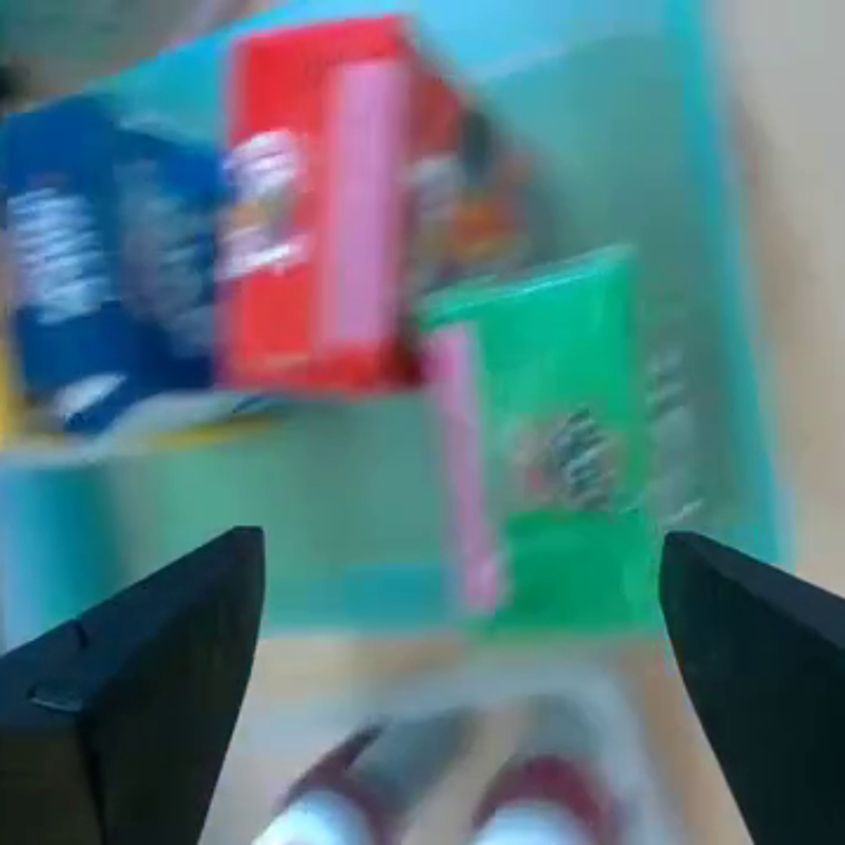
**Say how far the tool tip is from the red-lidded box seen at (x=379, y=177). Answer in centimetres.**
Approximately 7.9 centimetres

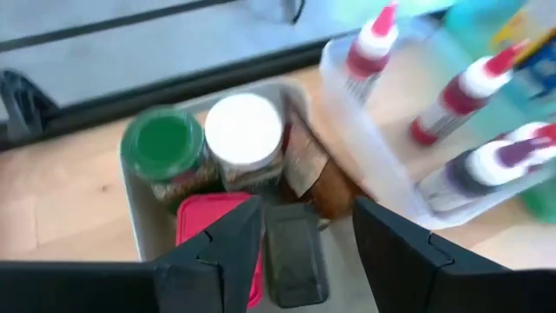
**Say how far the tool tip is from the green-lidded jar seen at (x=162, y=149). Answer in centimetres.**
Approximately 8.9 centimetres

